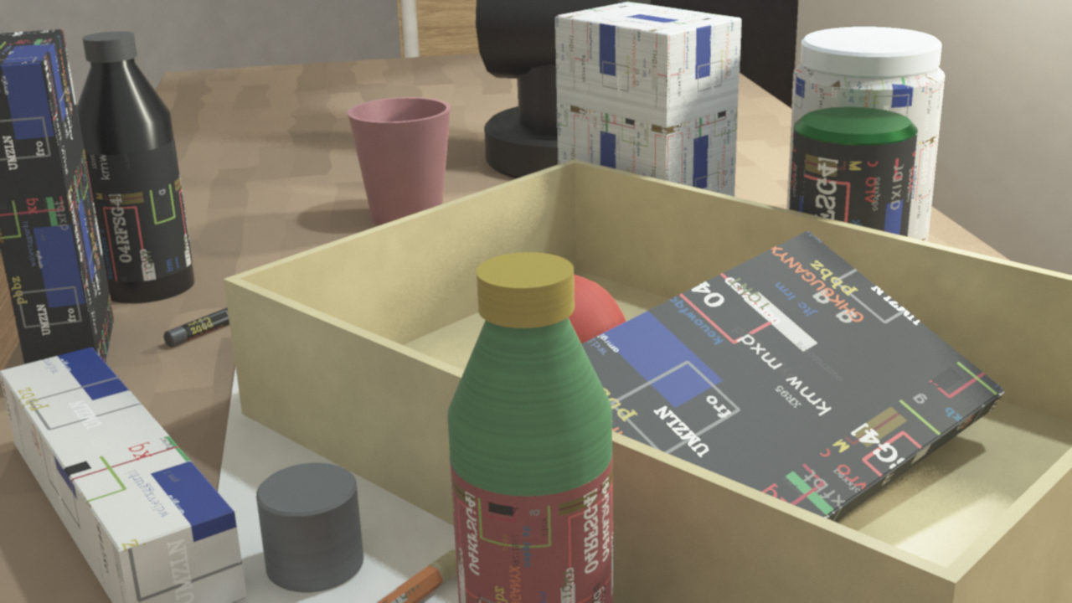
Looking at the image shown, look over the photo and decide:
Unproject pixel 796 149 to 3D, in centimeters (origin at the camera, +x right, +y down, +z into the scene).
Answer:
(14.3, -8.3, 67.7)

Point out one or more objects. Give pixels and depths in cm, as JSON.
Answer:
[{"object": "box", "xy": [122, 485], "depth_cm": 49.5}, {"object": "cup", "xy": [401, 154], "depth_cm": 86.8}]

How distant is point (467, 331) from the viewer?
717mm

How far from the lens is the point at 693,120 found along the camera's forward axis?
745 mm

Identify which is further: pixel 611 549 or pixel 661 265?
pixel 661 265

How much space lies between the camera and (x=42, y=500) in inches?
22.36

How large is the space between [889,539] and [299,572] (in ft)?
0.791

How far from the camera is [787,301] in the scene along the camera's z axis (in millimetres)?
587

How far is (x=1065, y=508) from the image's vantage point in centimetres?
43.1

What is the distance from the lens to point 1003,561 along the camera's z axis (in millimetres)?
394

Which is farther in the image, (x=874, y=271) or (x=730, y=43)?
(x=730, y=43)

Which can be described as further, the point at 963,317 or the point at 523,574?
the point at 963,317

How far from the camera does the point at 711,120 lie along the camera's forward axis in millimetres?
757

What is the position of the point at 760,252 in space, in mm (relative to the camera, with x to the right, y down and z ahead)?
(126, -28, 696)

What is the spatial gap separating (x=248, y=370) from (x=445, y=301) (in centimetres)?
14.0

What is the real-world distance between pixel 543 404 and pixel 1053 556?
0.647ft

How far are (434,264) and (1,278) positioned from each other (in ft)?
7.995

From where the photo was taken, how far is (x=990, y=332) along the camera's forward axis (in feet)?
2.013
